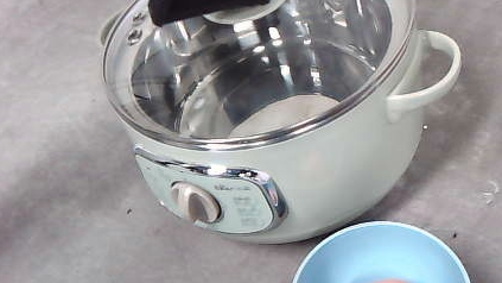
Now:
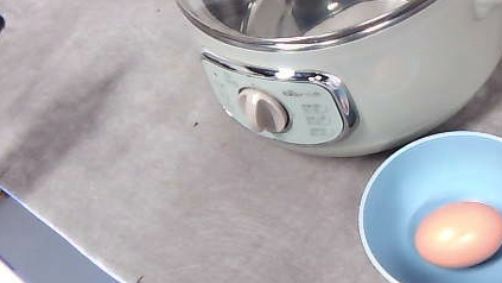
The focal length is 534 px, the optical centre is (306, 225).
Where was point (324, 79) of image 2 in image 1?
[254, 175]
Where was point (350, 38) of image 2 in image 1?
[278, 140]
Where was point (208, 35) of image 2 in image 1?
[141, 133]
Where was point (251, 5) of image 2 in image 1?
[183, 103]
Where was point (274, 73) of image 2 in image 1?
[206, 169]
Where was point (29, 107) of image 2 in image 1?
out of view
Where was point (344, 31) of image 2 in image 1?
[272, 134]
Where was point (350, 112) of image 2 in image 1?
[279, 203]
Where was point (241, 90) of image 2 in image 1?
[174, 184]
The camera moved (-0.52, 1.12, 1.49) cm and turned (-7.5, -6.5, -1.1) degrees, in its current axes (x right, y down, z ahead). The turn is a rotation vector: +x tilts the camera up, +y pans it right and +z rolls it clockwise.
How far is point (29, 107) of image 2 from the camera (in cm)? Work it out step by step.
Same point in image 1: out of view, so can't triangulate
Depth: about 58.1 cm
